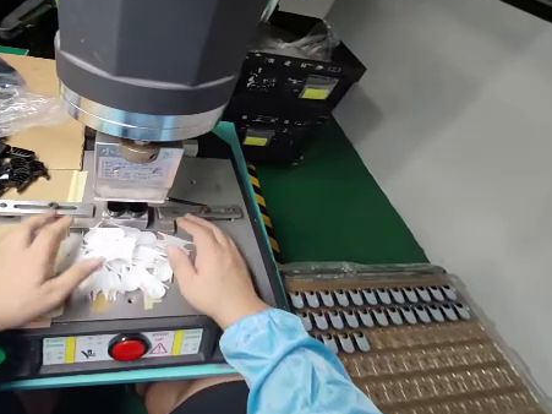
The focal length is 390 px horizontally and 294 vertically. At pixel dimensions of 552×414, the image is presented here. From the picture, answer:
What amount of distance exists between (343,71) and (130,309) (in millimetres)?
1502

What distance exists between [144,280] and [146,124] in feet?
0.860

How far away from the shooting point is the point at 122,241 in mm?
473

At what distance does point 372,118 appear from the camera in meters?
2.393

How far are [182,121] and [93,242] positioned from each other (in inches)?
10.03

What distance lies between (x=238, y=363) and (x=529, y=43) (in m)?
1.907

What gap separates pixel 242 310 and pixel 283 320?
43 millimetres

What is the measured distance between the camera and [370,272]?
1.035 metres

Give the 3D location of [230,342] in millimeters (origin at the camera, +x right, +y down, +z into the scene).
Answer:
(-49, 180, 404)

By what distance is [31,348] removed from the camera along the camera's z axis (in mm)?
397

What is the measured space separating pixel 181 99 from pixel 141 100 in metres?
0.028

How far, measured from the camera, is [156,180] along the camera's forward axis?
1.306 feet

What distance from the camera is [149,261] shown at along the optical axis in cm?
48.2

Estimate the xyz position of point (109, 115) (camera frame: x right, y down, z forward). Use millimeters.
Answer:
(-139, -102, 301)

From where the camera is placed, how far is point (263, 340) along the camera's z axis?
0.393 m

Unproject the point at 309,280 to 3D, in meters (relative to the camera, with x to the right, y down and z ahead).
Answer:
(0.064, 0.211, 0.896)

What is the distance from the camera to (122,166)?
1.212 feet

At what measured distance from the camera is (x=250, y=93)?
1491 millimetres
